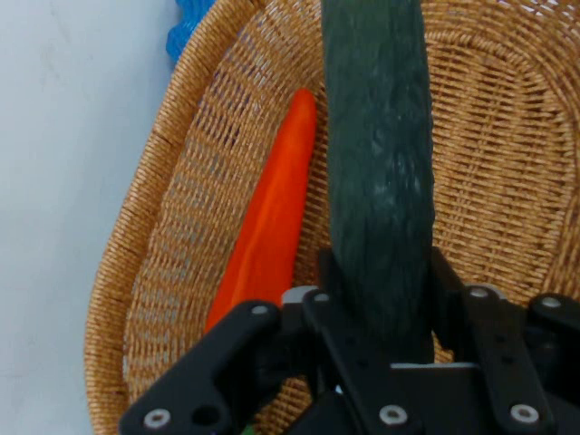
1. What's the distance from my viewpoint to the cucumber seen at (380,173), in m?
Depth: 0.164 m.
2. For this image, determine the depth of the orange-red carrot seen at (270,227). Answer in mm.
The orange-red carrot seen at (270,227) sits about 321 mm away.
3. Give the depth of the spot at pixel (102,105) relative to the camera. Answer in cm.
About 43.7 cm from the camera.
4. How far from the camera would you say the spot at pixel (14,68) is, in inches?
Estimated at 15.9 in.
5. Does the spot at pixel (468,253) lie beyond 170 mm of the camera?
yes
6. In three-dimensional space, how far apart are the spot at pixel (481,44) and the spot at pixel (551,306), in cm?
roughly 22.9 cm
